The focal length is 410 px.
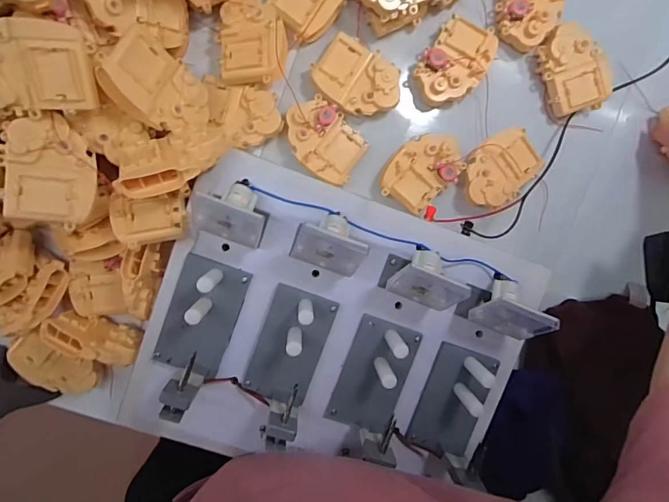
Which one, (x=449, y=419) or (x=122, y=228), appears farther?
(x=449, y=419)

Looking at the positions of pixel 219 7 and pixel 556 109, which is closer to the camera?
pixel 219 7

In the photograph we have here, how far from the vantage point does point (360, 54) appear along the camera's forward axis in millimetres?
457

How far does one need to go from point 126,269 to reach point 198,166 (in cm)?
14.5

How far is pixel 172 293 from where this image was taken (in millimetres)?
421

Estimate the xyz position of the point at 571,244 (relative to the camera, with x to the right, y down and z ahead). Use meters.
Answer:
(0.306, -0.008, 0.530)

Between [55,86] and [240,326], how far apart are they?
271mm

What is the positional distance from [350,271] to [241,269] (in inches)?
4.58

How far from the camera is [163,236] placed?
0.411m

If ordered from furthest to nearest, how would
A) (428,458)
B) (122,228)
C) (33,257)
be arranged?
1. (428,458)
2. (33,257)
3. (122,228)

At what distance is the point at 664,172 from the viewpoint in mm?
542

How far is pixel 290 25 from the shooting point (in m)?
0.448

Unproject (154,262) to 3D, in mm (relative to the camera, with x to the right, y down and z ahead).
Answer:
(-192, 13, 437)

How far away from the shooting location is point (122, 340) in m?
0.452

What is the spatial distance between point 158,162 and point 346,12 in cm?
27.8

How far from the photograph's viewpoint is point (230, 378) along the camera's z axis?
44.2 centimetres

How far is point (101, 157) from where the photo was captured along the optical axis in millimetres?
397

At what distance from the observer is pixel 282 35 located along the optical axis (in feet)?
1.398

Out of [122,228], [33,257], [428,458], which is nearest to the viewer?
[122,228]

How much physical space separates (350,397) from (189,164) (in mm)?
291

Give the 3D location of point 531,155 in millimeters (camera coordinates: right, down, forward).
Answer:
(234, -113, 489)

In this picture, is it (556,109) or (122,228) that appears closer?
(122,228)

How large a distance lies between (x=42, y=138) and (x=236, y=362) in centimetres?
27.8
